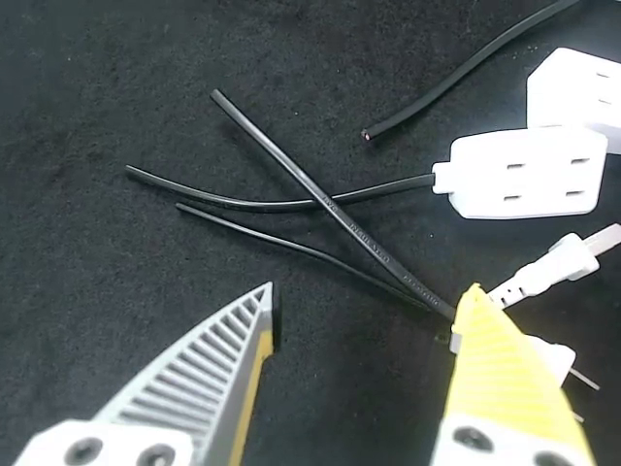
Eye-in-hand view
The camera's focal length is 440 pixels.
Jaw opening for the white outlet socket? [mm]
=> 32mm.
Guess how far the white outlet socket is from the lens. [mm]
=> 157mm.
